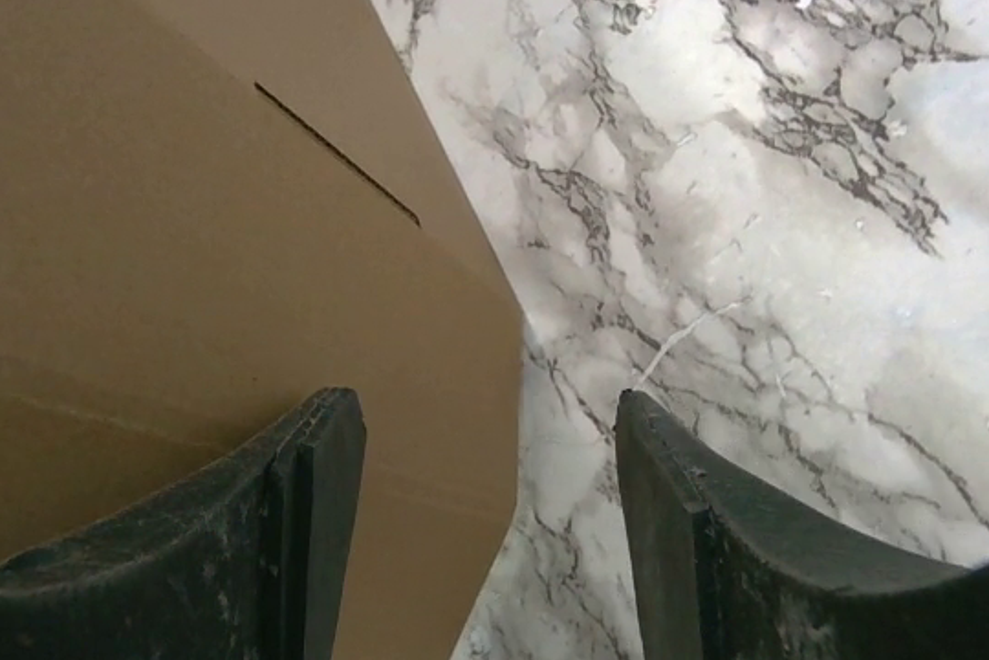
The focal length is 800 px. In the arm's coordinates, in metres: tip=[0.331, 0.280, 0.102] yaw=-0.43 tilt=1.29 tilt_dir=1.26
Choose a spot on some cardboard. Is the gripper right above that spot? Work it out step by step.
Cardboard: pixel (107, 228)
Going straight down, the gripper lands at: (621, 481)
Gap right in the picture: about -0.025 m
Gap up in the picture: about 0.012 m
Picture right, in the arm's axes = (cos(yaw), sin(yaw)) = (cos(-0.43), sin(-0.43)) = (0.909, -0.417)
Picture up, in the arm's axes = (-sin(yaw), cos(yaw)) = (0.417, 0.909)
Move = gap right * picture right + gap up * picture up = -0.025 * (0.909, -0.417) + 0.012 * (0.417, 0.909) = (-0.018, 0.021) m
Target = tip + move = (0.331, 0.280) + (-0.018, 0.021) = (0.313, 0.301) m
Distance to move = sqrt((-0.018)^2 + 0.021^2) = 0.028 m
Lined up (within 0.02 m)? 0.028 >= 0.02, so no
